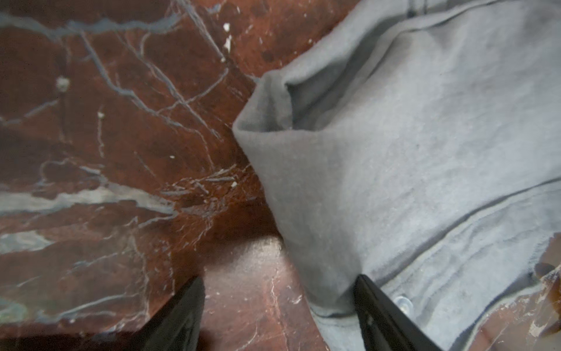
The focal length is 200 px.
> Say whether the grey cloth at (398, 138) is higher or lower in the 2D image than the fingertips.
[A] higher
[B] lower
A
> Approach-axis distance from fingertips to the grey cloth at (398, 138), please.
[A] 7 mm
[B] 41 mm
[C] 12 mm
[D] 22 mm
D
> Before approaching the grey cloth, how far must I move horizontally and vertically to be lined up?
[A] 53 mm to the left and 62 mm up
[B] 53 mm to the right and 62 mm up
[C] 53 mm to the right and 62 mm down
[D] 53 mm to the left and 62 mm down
B
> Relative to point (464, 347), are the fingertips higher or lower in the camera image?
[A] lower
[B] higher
B
